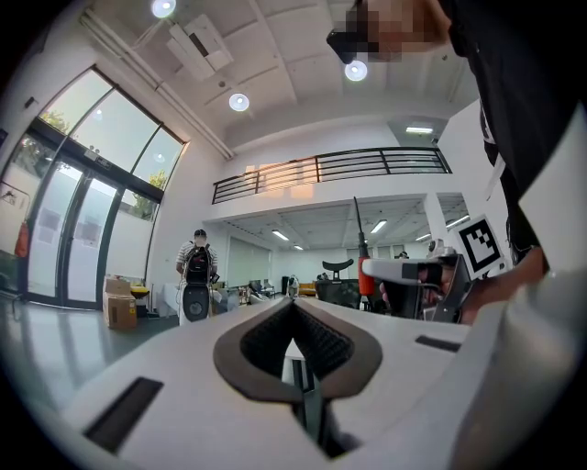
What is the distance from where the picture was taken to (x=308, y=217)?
3928mm

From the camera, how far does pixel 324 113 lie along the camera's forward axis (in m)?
3.322

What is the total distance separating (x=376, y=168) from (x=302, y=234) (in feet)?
11.866

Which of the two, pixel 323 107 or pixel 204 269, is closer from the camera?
pixel 204 269

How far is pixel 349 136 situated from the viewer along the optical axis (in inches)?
125.71

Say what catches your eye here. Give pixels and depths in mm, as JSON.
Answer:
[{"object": "screwdriver", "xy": [364, 284], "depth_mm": 191}]

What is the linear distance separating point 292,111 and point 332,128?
152.7cm

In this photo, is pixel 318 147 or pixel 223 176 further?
pixel 223 176

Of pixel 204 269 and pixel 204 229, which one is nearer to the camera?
pixel 204 269

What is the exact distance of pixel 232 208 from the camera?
130.85 inches

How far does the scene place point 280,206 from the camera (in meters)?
2.894

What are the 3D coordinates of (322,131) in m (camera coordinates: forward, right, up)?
(3.474, 0.851, 2.973)

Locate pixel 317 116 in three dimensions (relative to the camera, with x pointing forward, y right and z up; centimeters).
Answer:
(336.5, 73.0, 349.2)

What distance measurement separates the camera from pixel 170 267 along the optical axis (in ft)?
8.486

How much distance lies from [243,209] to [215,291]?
191.2 centimetres

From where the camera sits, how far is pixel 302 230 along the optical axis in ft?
16.781

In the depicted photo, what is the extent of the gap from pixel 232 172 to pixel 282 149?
70.59 inches

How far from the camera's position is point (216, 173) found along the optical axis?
161.55 inches
